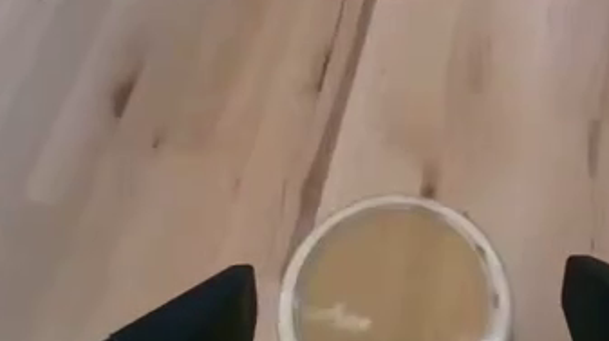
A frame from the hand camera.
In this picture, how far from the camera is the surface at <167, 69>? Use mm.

349 mm, roughly.

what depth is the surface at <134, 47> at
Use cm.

About 36.5 cm from the camera.

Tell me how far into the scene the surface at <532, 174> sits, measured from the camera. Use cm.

The surface at <532, 174> sits about 25.5 cm away.

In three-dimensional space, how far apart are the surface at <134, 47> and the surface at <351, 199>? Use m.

My estimate is 0.175 m.

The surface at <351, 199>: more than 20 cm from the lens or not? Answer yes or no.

yes

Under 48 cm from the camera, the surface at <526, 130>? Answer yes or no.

yes

